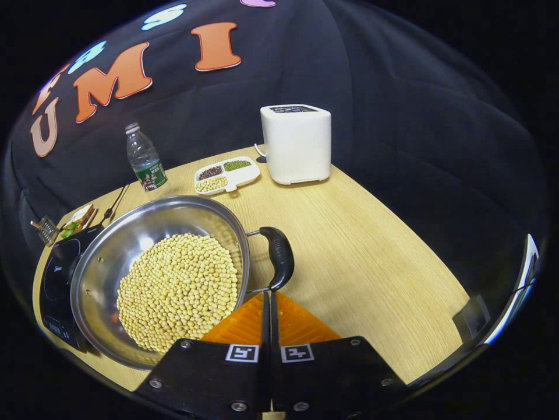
What distance is the tabletop at (360, 256) from the camera at?
(a) 8.6 inches
(b) 18.2 inches
Answer: (a)
Looking at this photo, would you say the box-shaped appliance at (296, 143) is nearer to the camera than the pot at (159, 277)?
(a) No
(b) Yes
Answer: (a)
What distance separates the divided tray at (226, 174) from the camera?
(a) 2.1 inches
(b) 8.1 inches
(c) 15.9 inches
(d) 4.1 inches
Answer: (c)
From the camera's point of view, how much farther is the spot at pixel (392, 194) than the bottle at (143, 157)?
(a) 4.3 inches
(b) 8.1 inches
(c) 15.2 inches
(d) 2.3 inches
Answer: (c)
How much farther into the scene does the spot at pixel (176, 102) lie than the spot at pixel (300, 312)?
(a) 29.7 inches
(b) 7.0 inches
(c) 14.4 inches
Answer: (c)
Identify the one closer to the camera: the spot at pixel (262, 201) or the spot at pixel (154, 298).
(a) the spot at pixel (154, 298)
(b) the spot at pixel (262, 201)
Answer: (a)
